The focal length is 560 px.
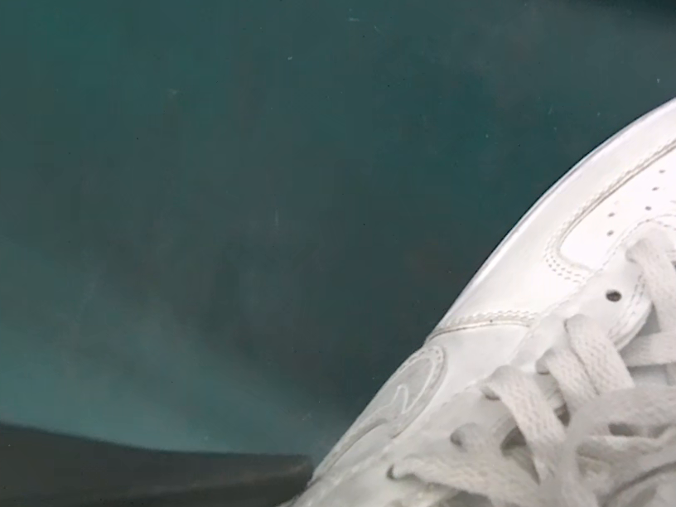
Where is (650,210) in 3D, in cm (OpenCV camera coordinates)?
(8.3, -1.2, 13.6)

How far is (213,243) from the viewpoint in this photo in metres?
0.25

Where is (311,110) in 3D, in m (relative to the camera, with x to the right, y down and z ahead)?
(-0.007, -0.052, 0.248)

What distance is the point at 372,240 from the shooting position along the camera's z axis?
0.751ft

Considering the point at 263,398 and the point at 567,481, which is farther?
the point at 263,398

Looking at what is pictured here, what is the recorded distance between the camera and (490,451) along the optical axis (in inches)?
4.15

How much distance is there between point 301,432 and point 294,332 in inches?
1.44

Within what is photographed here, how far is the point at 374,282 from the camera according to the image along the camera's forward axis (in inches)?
8.87

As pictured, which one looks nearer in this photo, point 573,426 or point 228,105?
point 573,426

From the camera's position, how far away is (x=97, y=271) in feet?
0.89

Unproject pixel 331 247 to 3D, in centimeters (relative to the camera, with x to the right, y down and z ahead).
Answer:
(0.0, -0.1, 23.4)

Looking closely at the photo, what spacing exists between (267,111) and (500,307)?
0.15m

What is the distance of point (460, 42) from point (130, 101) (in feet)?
0.46

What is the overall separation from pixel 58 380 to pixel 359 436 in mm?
175

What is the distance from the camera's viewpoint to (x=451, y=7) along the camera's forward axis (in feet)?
0.77

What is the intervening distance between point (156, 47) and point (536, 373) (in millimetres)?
222

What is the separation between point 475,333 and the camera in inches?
5.27

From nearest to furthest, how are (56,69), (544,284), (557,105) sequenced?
(544,284)
(557,105)
(56,69)

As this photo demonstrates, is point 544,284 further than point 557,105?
No

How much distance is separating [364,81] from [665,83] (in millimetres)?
118

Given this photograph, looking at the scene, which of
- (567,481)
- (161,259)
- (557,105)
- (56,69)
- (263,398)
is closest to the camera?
(567,481)

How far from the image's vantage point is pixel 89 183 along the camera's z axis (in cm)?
27.9

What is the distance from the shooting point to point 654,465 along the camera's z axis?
0.10 meters
